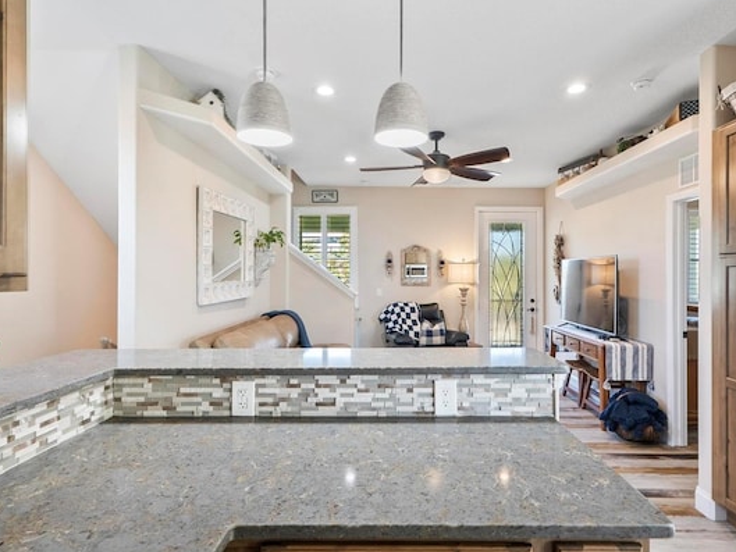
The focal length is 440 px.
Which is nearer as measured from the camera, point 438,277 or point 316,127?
point 316,127

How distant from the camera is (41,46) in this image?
2.59 m

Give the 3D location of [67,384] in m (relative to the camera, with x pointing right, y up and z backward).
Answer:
(-0.87, -0.32, -1.33)

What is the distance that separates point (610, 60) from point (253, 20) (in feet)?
6.64

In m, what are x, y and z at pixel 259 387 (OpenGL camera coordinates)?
(-0.36, -0.38, -1.51)

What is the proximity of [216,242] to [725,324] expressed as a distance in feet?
11.2

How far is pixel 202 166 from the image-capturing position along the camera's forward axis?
336cm

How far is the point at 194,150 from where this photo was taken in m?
3.22

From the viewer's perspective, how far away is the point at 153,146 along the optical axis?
2.70 m

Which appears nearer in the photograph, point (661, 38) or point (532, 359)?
point (532, 359)

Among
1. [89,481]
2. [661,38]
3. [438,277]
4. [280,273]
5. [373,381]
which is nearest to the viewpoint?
[89,481]

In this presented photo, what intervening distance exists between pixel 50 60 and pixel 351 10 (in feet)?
6.04

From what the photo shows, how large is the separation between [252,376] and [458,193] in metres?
5.32

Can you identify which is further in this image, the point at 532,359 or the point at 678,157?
the point at 678,157

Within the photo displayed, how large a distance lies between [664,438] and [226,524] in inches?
151

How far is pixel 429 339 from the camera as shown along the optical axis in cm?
578

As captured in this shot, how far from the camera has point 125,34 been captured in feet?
7.94

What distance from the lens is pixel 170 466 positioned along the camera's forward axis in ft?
3.78

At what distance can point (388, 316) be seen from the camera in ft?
19.9

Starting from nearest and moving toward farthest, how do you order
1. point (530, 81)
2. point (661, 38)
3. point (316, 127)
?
point (661, 38) < point (530, 81) < point (316, 127)

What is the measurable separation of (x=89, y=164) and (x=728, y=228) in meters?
4.07

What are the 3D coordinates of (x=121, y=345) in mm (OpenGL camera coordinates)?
(-1324, -378, -2471)

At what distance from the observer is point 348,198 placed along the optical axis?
21.0ft
